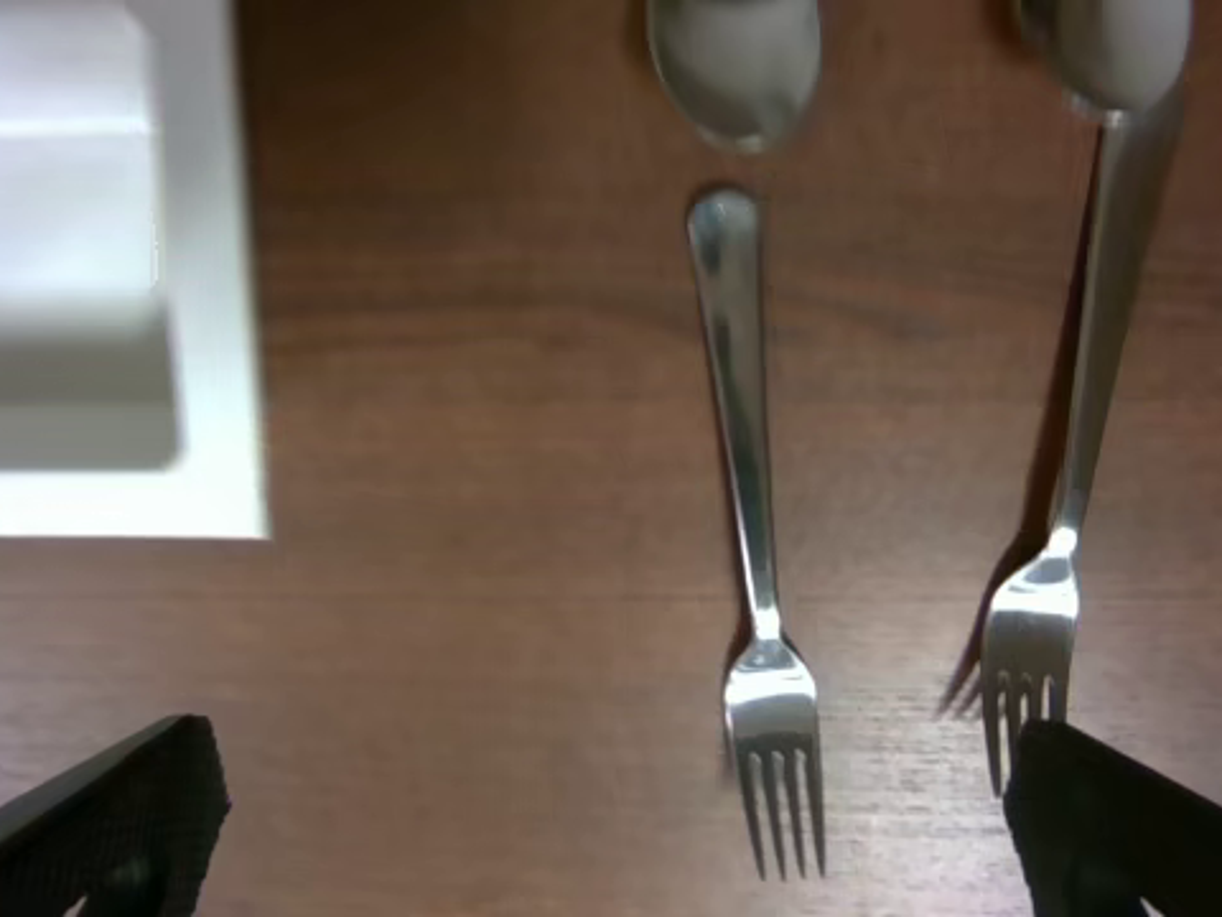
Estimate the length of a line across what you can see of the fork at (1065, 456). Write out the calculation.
True size ≈ 19.4 cm
Edges: (1000, 794), (1132, 116)
Size in pixels = √((1132 - 1000)² + (794 - 116)²) = 691 px
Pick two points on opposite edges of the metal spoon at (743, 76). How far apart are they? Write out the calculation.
True size ≈ 3.9 cm
Edges: (660, 76), (815, 76)
Size in pixels = 815 - 660 = 155 px
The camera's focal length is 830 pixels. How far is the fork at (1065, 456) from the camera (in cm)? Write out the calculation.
Depth = focal length × true size / size in pixels = 830 × 19.4 / 691 = 23.3 cm
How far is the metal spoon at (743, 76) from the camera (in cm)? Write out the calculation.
Depth = focal length × true size / size in pixels = 830 × 3.9 / 155 = 20.9 cm
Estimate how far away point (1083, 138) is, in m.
0.213
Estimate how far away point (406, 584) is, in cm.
24.2
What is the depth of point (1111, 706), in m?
0.241
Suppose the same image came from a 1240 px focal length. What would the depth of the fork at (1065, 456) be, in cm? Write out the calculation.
Depth = focal length × true size / size in pixels = 1240 × 19.4 / 691 = 34.8 cm
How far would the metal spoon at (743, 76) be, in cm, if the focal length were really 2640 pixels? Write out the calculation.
Depth = focal length × true size / size in pixels = 2640 × 3.9 / 155 = 66.4 cm
